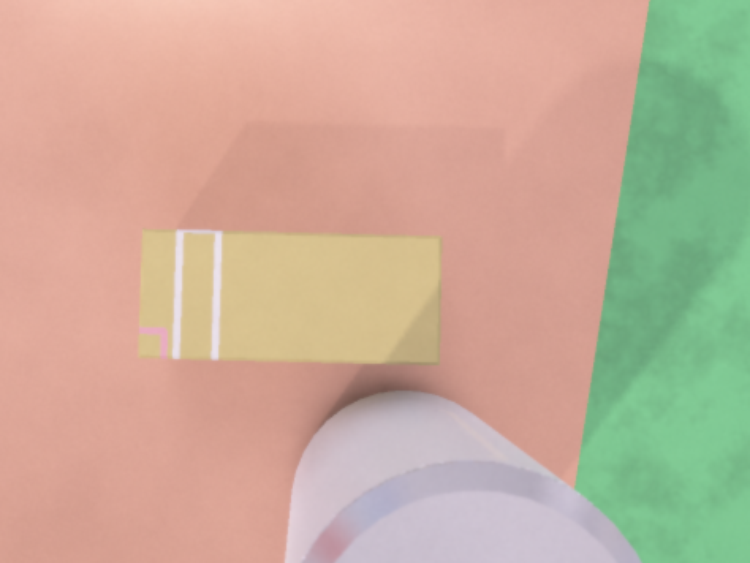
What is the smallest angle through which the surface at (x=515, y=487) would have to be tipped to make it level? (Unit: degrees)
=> 43
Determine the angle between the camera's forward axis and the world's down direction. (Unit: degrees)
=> 4
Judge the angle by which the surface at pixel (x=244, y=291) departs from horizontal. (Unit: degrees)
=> 0
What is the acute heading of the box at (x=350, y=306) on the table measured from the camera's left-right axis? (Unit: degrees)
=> 1
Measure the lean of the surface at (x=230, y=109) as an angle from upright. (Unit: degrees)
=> 90
